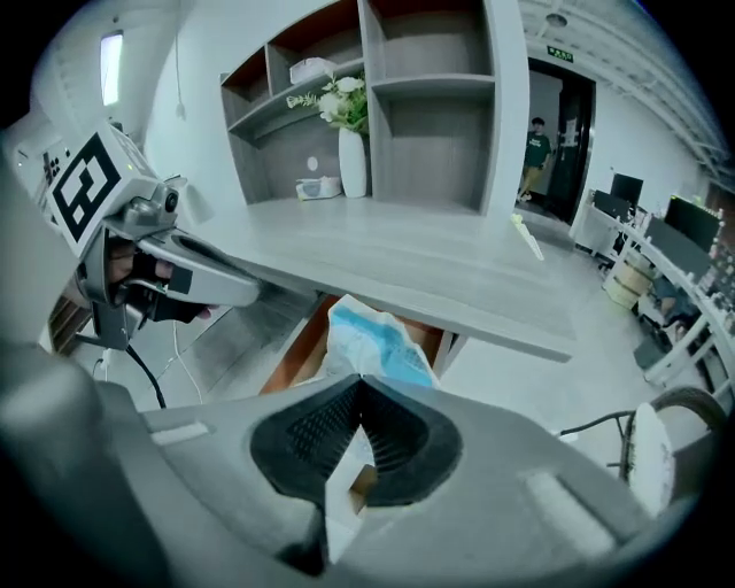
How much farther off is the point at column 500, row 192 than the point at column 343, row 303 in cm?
20.9 centimetres

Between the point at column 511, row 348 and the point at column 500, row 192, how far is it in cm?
45.3 centimetres

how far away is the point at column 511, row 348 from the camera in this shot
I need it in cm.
10.1 centimetres

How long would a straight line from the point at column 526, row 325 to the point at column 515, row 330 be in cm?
1.4 centimetres

